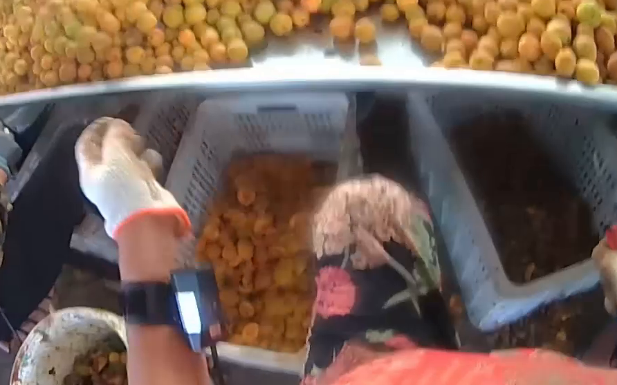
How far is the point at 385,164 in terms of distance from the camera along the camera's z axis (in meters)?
1.19

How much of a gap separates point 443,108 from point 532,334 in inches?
19.85

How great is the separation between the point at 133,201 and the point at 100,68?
0.63m

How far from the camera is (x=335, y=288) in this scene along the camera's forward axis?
47.0 cm

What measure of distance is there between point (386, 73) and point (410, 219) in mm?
347

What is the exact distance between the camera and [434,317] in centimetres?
46.6

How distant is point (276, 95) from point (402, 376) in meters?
0.67

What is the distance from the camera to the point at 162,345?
1.051 feet

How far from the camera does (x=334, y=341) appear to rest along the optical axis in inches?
17.50

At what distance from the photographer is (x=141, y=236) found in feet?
1.09

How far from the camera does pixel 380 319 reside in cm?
44.5

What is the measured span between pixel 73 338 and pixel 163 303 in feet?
1.75

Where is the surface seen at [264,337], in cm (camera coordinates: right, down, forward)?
(-9.1, 31.3, 87.3)

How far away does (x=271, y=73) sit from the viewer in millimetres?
754

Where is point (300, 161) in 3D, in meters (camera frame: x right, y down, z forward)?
(-0.020, -0.077, 1.050)

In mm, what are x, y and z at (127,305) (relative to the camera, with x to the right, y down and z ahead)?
(-149, 95, 322)

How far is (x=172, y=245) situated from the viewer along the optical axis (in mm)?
353
